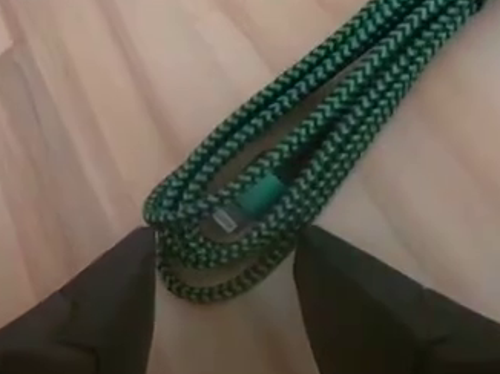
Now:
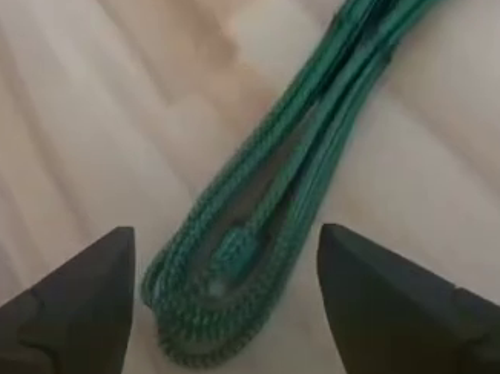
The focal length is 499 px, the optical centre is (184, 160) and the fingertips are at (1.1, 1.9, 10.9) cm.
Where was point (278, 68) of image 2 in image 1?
out of view
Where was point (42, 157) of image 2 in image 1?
[111, 34]
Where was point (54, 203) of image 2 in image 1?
[121, 81]
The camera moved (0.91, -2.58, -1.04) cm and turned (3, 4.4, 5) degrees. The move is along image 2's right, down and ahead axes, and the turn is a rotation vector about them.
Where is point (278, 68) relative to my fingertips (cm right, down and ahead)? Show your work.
Same point in image 1: out of view, so can't triangulate
Estimated depth ~ 14.3 cm
Right of the camera = (x - centre x) * depth / focal length = (278 - 184) * 14.3 / 499 = 2.7 cm
Down from the camera = (y - centre y) * depth / focal length = (68 - 160) * 14.3 / 499 = -2.6 cm
From the fingertips = (right, down, depth) - fingertips = (2.7, -2.6, 14.3) - (1.1, 1.9, 10.9) = (1.6, -4.5, 3.4) cm
Between the fingers? no
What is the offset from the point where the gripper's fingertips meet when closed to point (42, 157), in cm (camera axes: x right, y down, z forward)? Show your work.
Same point in image 1: (111, 34)
Lens distortion: small
Corrected for the turn = (111, 34) rotated by (-3, -4.4, -5) degrees = (63, 68)
Shift in y = 68 - 157 = -89 px
Pixels from centre = 68 - 160 = -92 px
Depth = (focal length * move down - pixels from centre * move ahead) / shift = (499 * (-2.58) - (-92) * (-1.04)) / (-89) = (-1287.42 - 95.68) / (-89) = -1383.1 / (-89) = 15.5 cm
Right of the camera = (x - centre x) * depth / focal length = (42 - 184) * 15.5 / 499 = -4.4 cm
Down from the camera = (y - centre y) * depth / focal length = (157 - 160) * 15.5 / 499 = -0.1 cm
From the fingertips = (right, down, depth) - fingertips = (-4.4, -0.1, 15.5) - (1.1, 1.9, 10.9) = (-5.5, -2.0, 4.6) cm
Between the fingers? no
